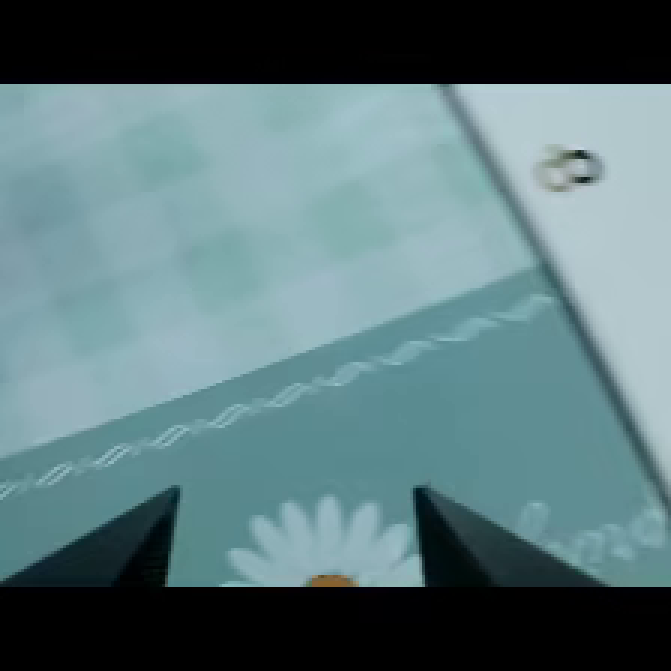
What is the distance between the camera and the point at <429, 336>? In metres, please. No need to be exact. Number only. 0.37
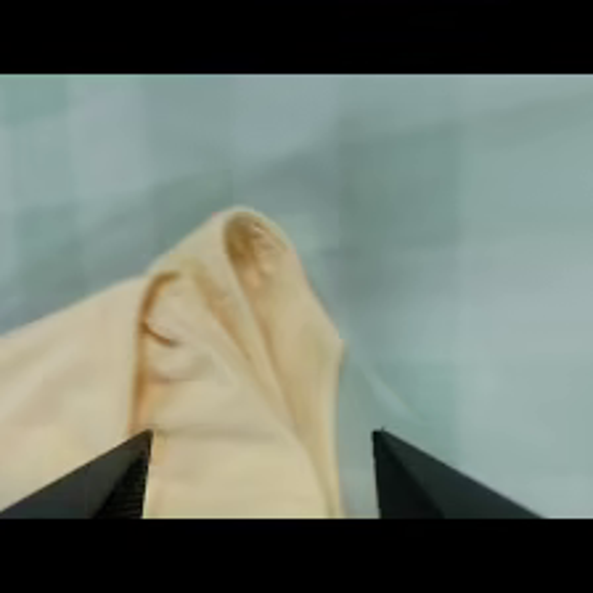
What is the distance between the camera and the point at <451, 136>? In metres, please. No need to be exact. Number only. 0.19
